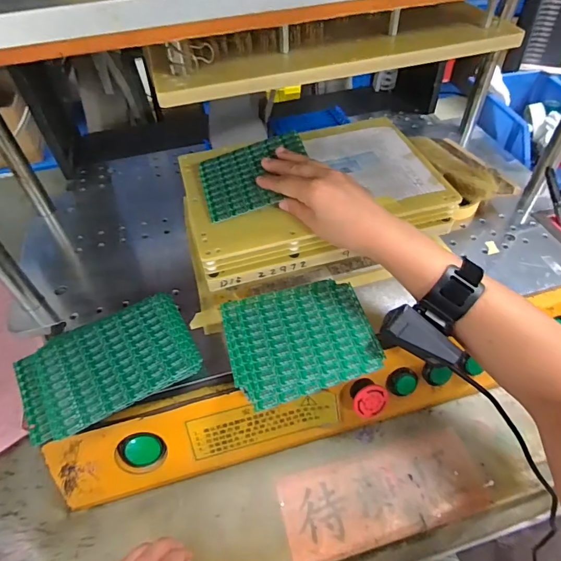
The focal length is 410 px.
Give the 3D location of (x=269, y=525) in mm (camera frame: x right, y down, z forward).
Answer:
(-11, 242, 403)

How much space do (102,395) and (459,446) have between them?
0.371 meters

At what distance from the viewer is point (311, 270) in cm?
49.8

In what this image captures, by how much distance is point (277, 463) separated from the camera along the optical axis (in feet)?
1.448

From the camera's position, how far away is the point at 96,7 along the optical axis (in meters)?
0.221

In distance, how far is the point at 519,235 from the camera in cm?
53.1

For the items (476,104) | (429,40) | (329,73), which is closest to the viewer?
(329,73)

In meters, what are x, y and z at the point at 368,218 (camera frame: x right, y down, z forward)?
(0.080, -0.057, 0.372)

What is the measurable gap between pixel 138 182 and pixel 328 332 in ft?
1.398

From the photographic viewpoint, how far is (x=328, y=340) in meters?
0.396

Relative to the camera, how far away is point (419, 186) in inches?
18.21

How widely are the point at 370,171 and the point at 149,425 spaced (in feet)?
1.219

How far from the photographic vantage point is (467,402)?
0.475 meters

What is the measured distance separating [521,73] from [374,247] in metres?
0.675

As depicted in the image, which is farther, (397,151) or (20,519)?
(397,151)

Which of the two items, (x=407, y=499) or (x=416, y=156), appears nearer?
(x=407, y=499)

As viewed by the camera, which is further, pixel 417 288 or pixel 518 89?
pixel 518 89

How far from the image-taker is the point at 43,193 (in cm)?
57.9

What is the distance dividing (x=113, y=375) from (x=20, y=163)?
13.62 inches

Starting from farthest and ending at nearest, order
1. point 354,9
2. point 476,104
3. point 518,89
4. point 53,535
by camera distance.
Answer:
point 518,89 > point 476,104 > point 53,535 > point 354,9

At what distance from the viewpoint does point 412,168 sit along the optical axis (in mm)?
486

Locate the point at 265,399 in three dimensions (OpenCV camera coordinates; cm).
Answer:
(-1.4, 10.5, 36.0)

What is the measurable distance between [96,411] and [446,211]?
411 millimetres
